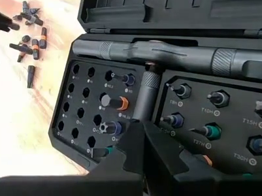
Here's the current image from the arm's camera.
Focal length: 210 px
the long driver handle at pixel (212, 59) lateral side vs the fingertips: Right.
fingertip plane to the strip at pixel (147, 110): 1.1 cm.
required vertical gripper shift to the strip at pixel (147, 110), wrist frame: Up by 0.7 cm.
